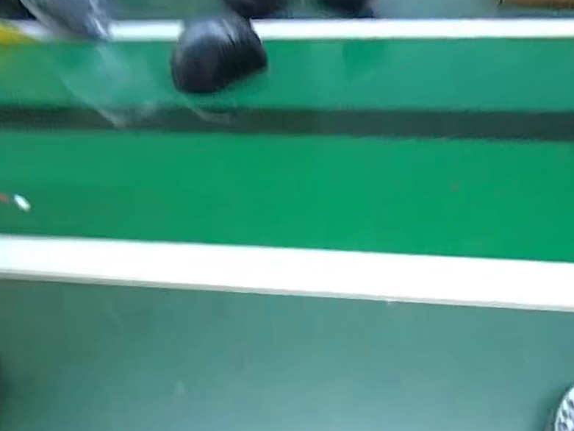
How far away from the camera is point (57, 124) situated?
0.872 m

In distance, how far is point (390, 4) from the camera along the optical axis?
3.498 ft

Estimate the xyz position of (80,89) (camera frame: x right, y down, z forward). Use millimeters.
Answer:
(-360, -215, 821)

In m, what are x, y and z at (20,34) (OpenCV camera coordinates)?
(-0.401, -0.268, 0.723)

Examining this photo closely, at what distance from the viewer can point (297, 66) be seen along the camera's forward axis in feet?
2.591

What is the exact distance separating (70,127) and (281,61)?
1.397 feet

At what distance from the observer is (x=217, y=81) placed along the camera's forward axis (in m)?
0.594

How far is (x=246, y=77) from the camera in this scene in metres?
0.614

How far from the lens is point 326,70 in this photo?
2.658 ft

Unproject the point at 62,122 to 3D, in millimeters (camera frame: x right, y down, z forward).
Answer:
(-419, -169, 875)

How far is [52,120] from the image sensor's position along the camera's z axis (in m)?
0.861

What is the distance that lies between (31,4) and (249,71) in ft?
1.174

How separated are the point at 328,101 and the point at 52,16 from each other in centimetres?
44.8

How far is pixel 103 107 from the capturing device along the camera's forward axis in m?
0.832

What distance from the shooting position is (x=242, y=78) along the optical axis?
2.003 feet

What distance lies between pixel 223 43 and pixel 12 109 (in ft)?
1.557
